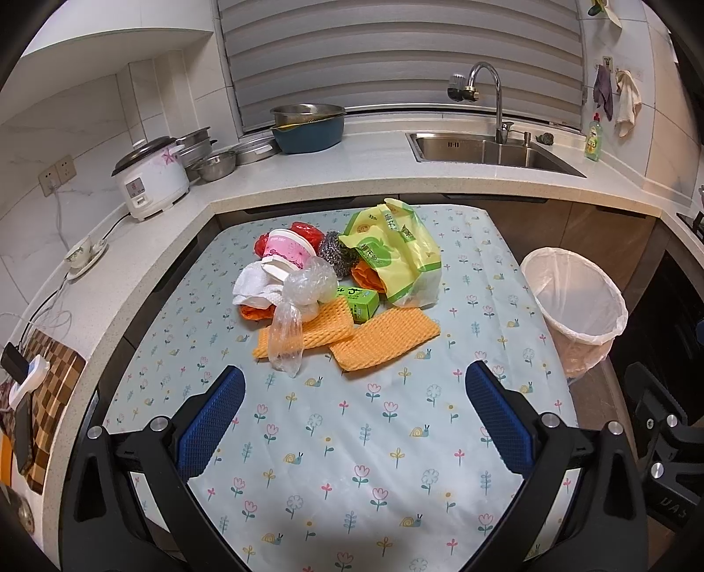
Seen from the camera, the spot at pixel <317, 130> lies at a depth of 783 millimetres.
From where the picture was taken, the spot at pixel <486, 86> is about 811 millimetres away.
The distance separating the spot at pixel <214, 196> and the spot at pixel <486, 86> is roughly 1140 millimetres.
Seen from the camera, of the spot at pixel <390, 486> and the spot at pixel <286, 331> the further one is the spot at pixel <286, 331>.
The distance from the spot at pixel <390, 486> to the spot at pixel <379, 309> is 233 millimetres.
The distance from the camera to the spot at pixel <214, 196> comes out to 680 millimetres.
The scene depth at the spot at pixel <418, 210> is 578 millimetres.
